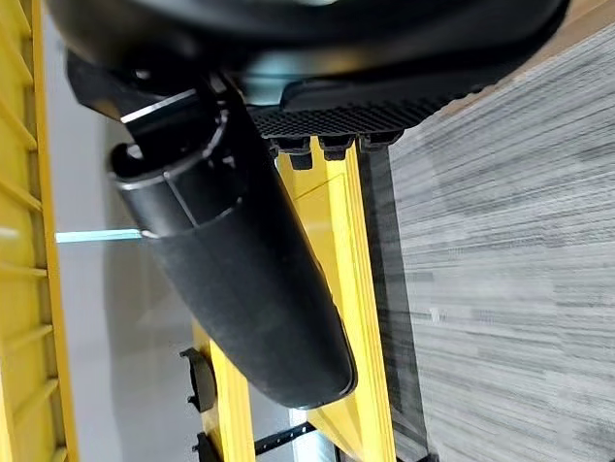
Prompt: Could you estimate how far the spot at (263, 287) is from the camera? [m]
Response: 0.074 meters

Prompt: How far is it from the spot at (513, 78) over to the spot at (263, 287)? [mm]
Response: 845 millimeters

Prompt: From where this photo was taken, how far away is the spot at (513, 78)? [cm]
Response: 67.3 centimeters

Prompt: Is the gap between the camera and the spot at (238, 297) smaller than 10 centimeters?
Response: yes

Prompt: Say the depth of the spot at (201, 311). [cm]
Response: 7.9 centimeters

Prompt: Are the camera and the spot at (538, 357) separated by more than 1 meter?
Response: no

